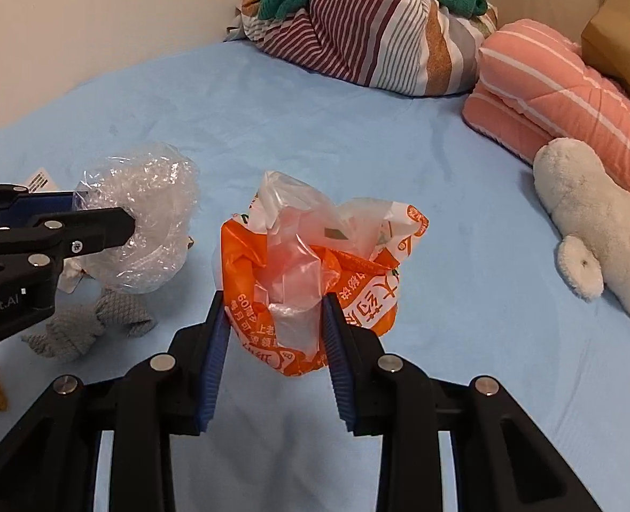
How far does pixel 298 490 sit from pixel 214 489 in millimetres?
53

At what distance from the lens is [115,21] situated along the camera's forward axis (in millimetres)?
482

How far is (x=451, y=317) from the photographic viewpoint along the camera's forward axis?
26.6 cm

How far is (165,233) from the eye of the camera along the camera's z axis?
0.142 meters

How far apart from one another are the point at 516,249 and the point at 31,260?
40.3 cm

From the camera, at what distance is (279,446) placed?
7.50 inches

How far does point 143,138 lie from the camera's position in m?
0.385

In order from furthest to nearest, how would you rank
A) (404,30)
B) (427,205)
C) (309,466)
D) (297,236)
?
(404,30) > (427,205) > (309,466) > (297,236)

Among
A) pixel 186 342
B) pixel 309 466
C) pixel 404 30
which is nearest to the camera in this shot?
pixel 186 342

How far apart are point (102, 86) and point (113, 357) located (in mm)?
580

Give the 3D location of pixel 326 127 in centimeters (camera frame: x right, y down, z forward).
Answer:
(1.9, -18.1, 44.1)

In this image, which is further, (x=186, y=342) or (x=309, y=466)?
(x=309, y=466)

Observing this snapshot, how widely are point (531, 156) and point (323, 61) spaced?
0.419 meters

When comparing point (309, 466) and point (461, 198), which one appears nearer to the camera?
point (309, 466)

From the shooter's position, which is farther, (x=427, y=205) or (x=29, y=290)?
(x=427, y=205)

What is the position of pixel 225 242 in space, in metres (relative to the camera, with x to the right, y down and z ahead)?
(-0.033, -0.005, 0.120)

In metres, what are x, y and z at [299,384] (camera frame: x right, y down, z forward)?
(-0.009, 0.091, 0.221)

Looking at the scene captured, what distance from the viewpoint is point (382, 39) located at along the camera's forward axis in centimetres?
45.4

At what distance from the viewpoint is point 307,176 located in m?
0.363

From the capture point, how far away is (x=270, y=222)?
0.419 feet

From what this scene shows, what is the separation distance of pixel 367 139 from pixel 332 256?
1.134ft

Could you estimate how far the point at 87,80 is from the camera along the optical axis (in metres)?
0.526

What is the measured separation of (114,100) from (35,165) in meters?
0.202
